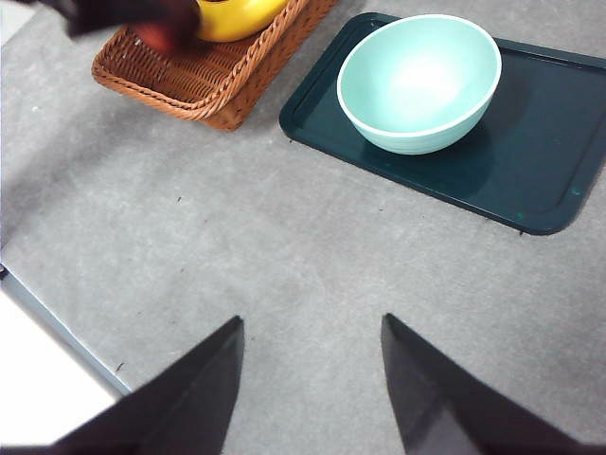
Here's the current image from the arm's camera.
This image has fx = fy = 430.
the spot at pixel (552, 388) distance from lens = 0.26 m
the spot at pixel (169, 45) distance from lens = 0.45 m
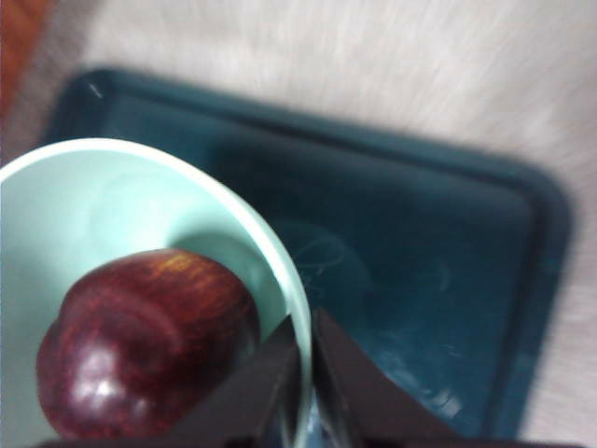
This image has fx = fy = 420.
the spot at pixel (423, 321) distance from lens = 0.18 m
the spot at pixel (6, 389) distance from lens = 0.13 m
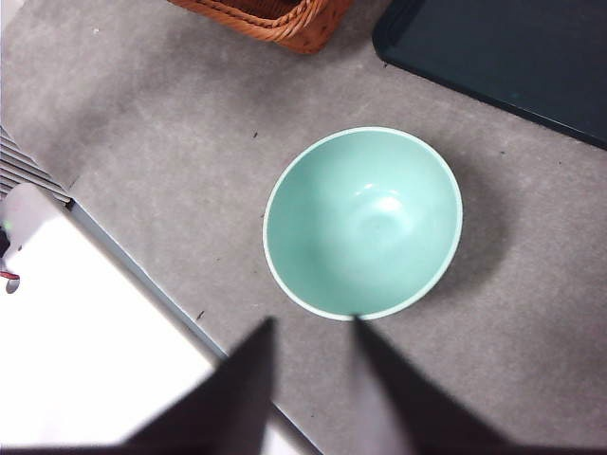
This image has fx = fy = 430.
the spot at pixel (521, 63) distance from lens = 0.30 m
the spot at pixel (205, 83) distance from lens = 0.41 m
